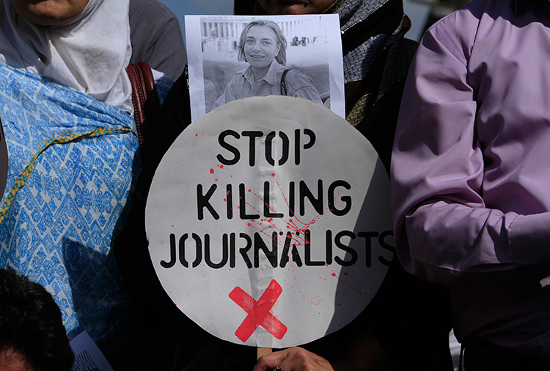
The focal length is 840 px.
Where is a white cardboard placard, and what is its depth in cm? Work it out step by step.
Pixel: (258, 228)
Edge pixels: (256, 98), (282, 347)
Apparent span = sqrt((282 - 256)^2 + (347 - 98)^2) = 250 px
Real span ≈ 31.5 cm
Depth = focal length * real span / apparent span = 840 * 31.5 / 250 = 105.8 cm
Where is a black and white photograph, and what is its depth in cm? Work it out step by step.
Pixel: (263, 59)
Edge pixels: (188, 59), (341, 59)
Apparent span = 341 - 188 = 153 px
Real span ≈ 20.9 cm
Depth = focal length * real span / apparent span = 840 * 20.9 / 153 = 114.7 cm
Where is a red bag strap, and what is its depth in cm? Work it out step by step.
Pixel: (143, 99)
Edge pixels: (140, 62), (143, 150)
Apparent span = sqrt((143 - 140)^2 + (150 - 62)^2) = 88 px
Real span ≈ 13.3 cm
Depth = focal length * real span / apparent span = 840 * 13.3 / 88 = 127.0 cm
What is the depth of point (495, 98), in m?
0.96
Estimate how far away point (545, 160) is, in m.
0.92
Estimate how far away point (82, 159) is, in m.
1.17
